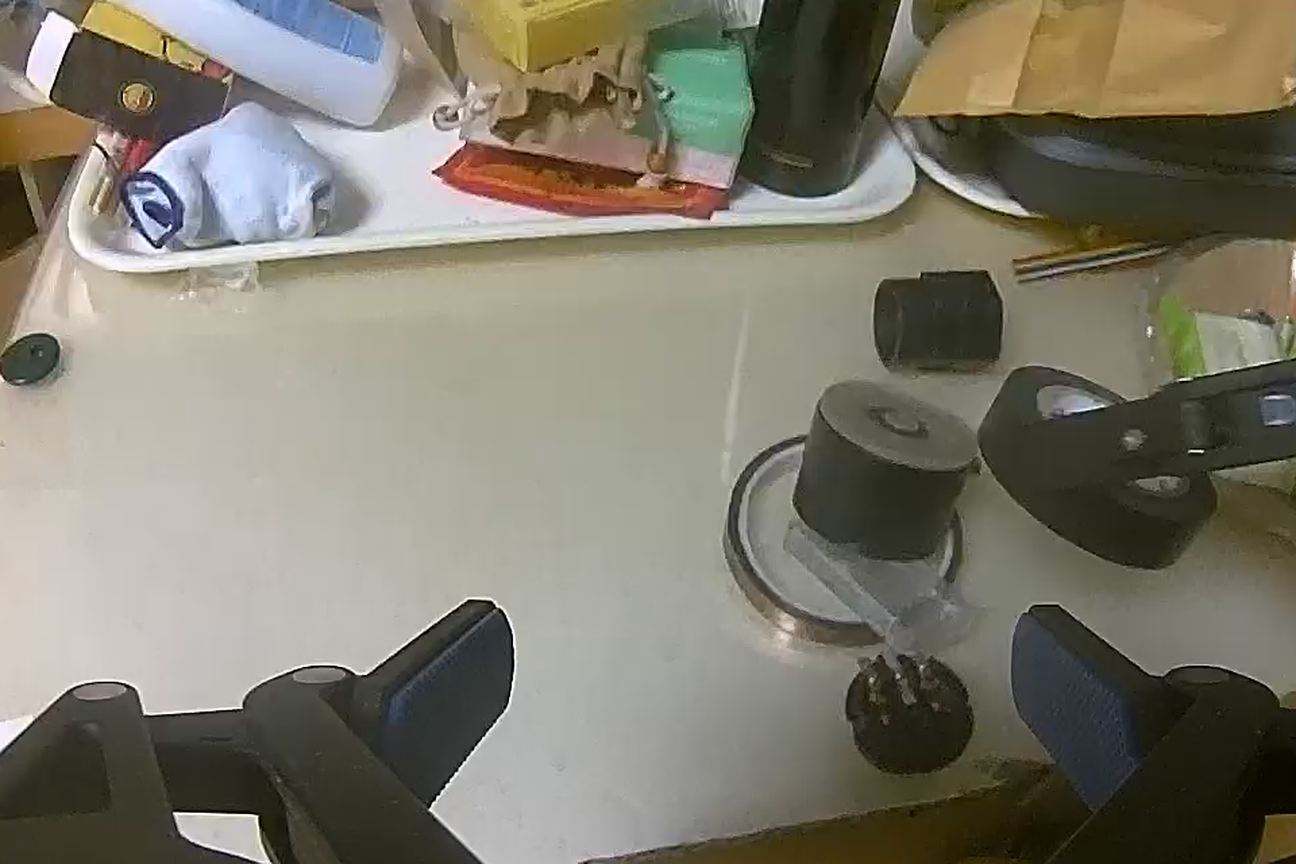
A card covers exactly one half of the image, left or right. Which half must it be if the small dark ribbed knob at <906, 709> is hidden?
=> right
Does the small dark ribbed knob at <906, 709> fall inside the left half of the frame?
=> no
